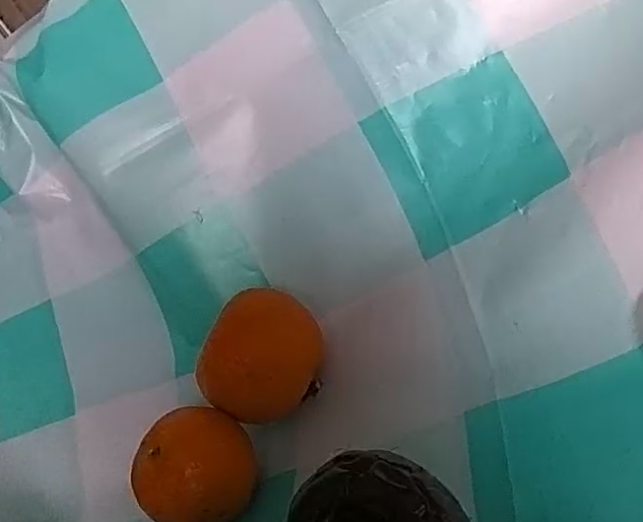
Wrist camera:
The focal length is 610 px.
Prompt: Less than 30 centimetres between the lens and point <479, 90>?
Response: yes

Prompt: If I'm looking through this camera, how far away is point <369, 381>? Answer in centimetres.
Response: It's about 18.9 centimetres away.

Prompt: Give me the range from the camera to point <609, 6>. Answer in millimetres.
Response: Maybe 180 millimetres.

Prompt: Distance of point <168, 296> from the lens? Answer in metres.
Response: I'd say 0.241 metres.

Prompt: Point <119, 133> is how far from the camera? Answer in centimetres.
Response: Roughly 23.1 centimetres from the viewpoint.

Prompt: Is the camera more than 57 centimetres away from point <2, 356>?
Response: no

